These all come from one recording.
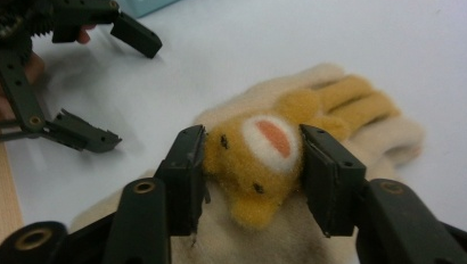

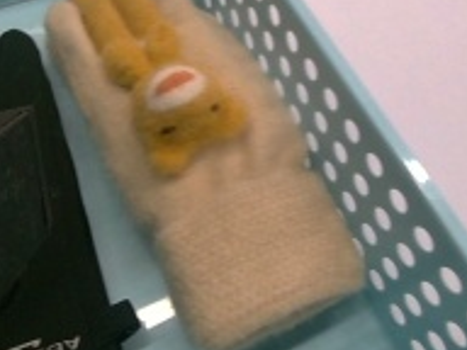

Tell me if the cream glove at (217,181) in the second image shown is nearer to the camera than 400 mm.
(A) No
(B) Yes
(B) Yes
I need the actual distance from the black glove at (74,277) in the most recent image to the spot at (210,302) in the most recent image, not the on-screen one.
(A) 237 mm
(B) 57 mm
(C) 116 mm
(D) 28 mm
(B) 57 mm
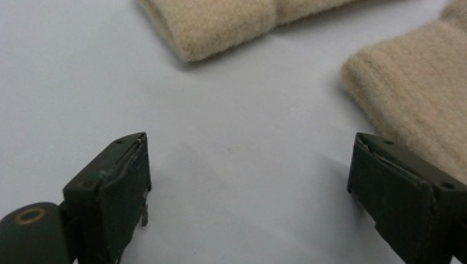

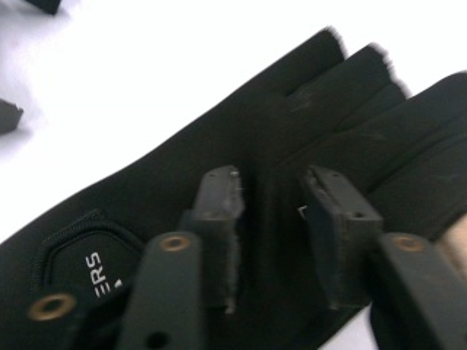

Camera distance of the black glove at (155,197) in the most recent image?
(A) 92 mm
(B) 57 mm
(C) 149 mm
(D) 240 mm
(C) 149 mm
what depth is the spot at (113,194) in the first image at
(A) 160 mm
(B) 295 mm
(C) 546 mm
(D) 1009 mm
(A) 160 mm
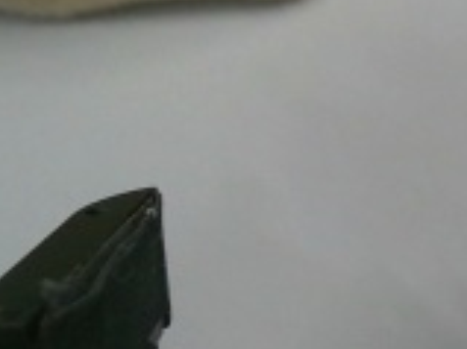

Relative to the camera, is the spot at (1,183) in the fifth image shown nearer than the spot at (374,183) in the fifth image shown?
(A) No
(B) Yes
(A) No
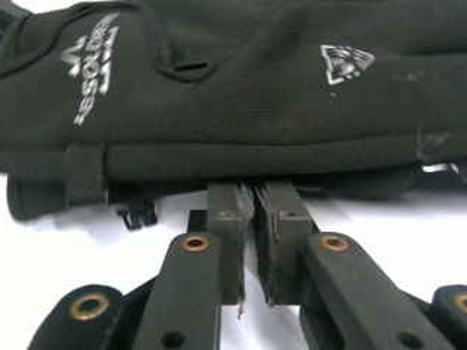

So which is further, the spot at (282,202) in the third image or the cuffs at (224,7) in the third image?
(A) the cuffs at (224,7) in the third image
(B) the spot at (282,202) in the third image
(A) the cuffs at (224,7) in the third image
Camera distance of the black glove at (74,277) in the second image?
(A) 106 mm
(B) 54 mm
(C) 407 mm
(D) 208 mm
(D) 208 mm
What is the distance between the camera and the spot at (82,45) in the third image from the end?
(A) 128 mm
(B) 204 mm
(B) 204 mm
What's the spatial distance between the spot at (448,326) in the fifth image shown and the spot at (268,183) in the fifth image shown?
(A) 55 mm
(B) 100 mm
(A) 55 mm
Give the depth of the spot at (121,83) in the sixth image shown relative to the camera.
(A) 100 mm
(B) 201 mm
(A) 100 mm
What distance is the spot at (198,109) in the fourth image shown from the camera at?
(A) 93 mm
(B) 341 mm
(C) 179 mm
(C) 179 mm
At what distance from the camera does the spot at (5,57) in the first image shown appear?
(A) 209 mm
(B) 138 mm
(B) 138 mm
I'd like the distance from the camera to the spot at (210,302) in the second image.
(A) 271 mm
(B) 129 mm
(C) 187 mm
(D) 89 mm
(C) 187 mm
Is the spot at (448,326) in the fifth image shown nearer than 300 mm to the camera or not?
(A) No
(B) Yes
(B) Yes
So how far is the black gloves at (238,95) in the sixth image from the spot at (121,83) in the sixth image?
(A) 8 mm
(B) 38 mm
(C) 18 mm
(B) 38 mm
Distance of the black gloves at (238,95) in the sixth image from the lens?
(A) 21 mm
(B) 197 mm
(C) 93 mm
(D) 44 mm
(C) 93 mm
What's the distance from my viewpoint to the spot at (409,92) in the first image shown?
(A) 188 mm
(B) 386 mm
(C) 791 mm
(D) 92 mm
(A) 188 mm
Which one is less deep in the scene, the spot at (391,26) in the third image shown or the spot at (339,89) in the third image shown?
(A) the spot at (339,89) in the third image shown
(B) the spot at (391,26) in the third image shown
(A) the spot at (339,89) in the third image shown
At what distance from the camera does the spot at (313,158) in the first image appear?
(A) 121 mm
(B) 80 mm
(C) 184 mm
(B) 80 mm
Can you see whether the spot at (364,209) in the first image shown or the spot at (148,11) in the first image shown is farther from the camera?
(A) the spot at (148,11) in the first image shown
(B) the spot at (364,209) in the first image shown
(A) the spot at (148,11) in the first image shown
